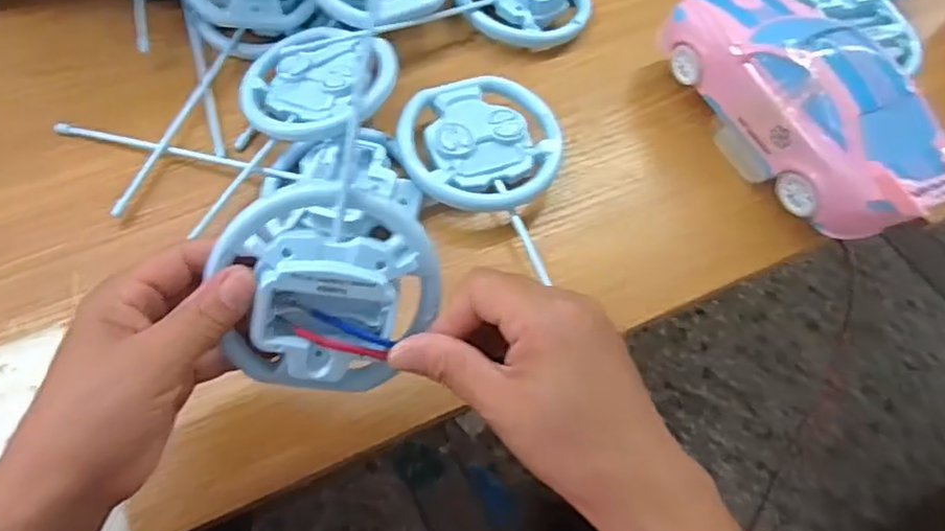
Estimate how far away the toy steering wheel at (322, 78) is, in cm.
46.5
